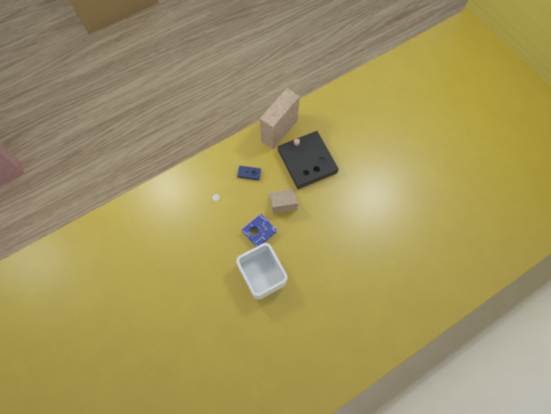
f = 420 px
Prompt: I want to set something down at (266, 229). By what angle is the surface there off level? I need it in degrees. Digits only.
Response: 0

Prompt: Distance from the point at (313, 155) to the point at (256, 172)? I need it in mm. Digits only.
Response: 161

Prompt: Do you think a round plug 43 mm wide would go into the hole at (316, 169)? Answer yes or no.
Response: no

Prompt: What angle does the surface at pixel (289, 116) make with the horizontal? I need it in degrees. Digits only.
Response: 90

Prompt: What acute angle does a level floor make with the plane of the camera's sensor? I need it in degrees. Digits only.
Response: 22

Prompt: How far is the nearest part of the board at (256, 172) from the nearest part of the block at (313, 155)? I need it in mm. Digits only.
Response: 65

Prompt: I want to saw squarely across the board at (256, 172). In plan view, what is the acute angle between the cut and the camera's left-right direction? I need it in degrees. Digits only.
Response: 82

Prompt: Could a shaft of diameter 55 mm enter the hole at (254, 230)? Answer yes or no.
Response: no

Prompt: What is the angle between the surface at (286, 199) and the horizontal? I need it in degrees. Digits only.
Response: 37

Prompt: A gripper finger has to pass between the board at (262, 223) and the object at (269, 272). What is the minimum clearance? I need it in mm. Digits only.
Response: 9

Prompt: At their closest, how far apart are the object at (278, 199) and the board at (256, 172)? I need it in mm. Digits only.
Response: 44

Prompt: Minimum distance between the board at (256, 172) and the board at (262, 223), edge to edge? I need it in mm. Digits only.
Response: 100

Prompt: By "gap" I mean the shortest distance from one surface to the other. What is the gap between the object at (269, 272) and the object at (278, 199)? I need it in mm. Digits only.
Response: 97

